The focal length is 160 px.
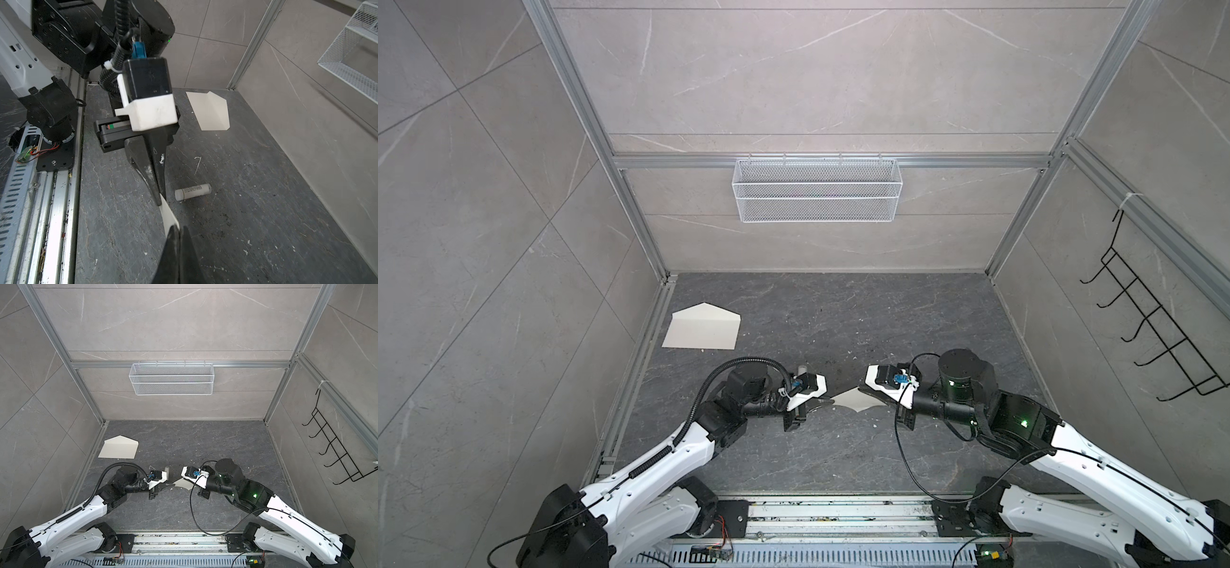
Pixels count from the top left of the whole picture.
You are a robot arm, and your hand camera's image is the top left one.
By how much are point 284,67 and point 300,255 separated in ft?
2.014

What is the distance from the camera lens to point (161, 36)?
0.539ft

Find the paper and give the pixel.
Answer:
(168, 214)

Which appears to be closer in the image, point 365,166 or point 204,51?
point 365,166

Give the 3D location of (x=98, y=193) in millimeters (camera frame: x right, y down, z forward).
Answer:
(-209, 112, 356)

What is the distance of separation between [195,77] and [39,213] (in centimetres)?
74.2

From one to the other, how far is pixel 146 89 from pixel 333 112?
0.659m

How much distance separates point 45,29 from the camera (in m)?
0.176

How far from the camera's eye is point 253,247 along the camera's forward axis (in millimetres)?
396

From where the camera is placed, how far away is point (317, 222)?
0.501 m

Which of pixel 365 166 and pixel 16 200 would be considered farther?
pixel 365 166

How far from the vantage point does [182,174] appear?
45.6 centimetres

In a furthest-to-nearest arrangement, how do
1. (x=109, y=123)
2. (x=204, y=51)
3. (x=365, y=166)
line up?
1. (x=204, y=51)
2. (x=365, y=166)
3. (x=109, y=123)

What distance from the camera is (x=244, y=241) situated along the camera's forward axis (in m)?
0.397

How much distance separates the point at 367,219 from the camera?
0.486m

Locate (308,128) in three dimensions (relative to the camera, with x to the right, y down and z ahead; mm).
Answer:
(432, -45, 606)

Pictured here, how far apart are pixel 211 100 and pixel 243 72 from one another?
0.287 metres

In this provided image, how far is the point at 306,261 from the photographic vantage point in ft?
1.371
